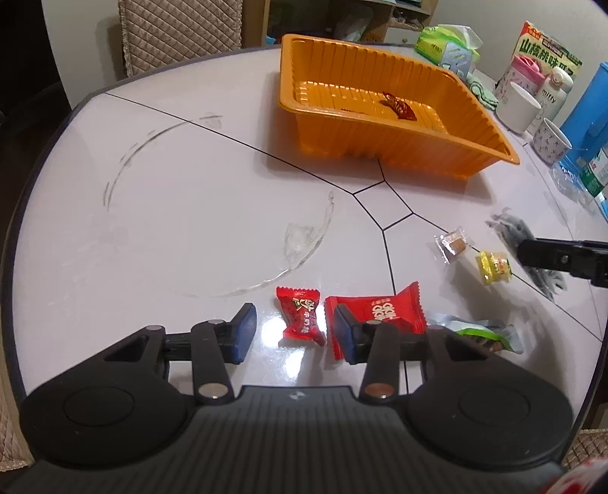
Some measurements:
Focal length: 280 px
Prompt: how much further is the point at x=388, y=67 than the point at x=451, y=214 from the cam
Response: It's 2.9 inches farther away.

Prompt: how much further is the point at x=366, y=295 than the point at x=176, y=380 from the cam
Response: It's 2.0 inches farther away.

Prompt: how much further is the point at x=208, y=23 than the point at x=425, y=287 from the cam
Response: It's 20.4 inches farther away.

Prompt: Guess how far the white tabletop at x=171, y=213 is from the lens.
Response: Around 8.8 inches.

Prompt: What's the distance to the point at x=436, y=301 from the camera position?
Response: 8.4 inches or so.

